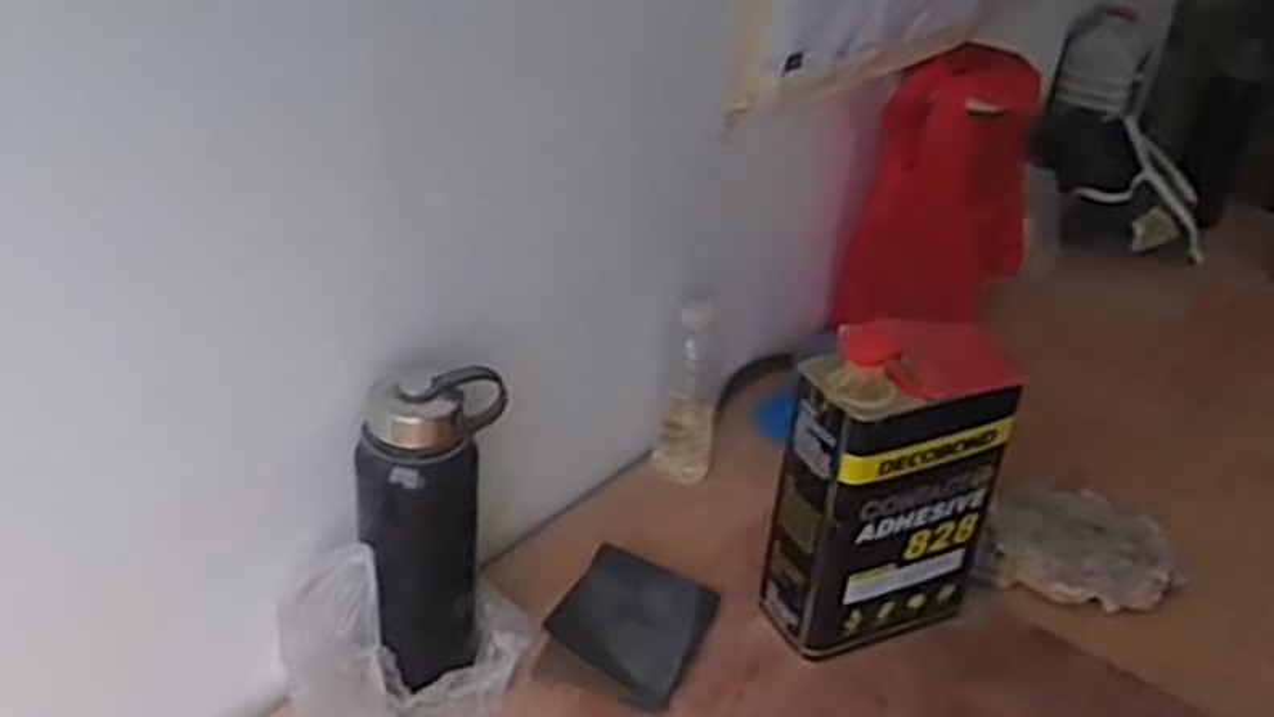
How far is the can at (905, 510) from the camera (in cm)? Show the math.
Endpoints: (895, 320), (837, 656)
Physical span ≈ 27.1 cm
Span in the image = √((895 − 837)² + (656 − 320)²) = 341 px
Focal length ≈ 1230 px
Depth = focal length × physical span / span in the image = 1230 × 27.1 / 341 = 97.8 cm
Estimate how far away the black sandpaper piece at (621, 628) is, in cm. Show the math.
Endpoints: (565, 594), (693, 661)
Physical span ≈ 11.8 cm
Span in the image = √((693 − 565)² + (661 − 594)²) = 144 px
Depth = focal length × physical span / span in the image = 1230 × 11.8 / 144 = 100.8 cm
